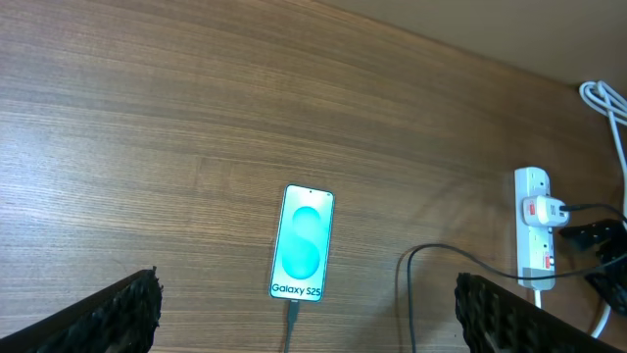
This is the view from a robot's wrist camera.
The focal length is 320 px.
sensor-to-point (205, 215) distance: 15.6 inches.
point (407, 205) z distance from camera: 19.3 inches.
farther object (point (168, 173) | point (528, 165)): Point (528, 165).
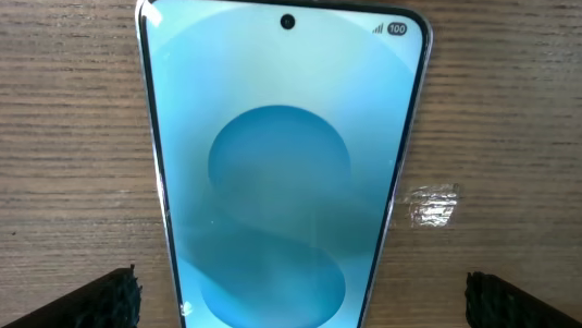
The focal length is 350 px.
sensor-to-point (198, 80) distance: 3.6 inches.
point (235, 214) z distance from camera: 4.4 inches.
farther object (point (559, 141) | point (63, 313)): Point (559, 141).
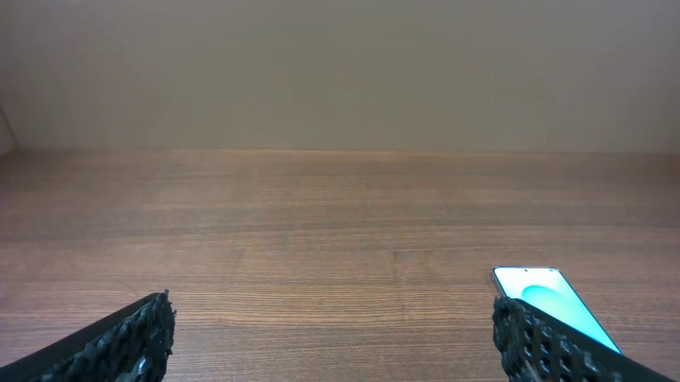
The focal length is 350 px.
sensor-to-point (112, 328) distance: 2.8 inches.
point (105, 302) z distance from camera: 12.5 inches.
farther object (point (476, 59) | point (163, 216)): Point (476, 59).
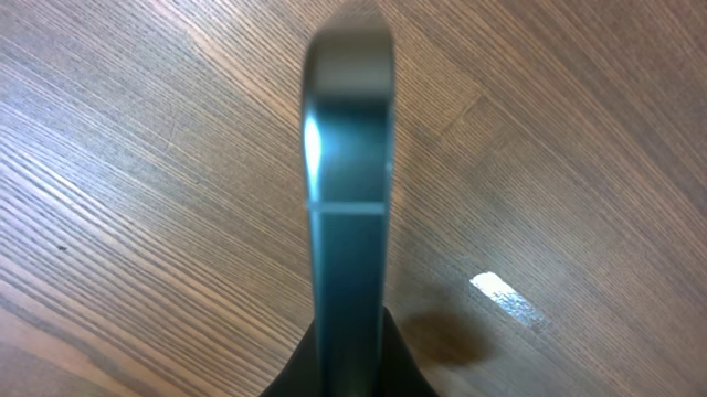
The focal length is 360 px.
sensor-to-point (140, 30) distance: 8.5 inches.
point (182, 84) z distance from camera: 8.9 inches.
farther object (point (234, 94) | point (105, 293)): Point (105, 293).
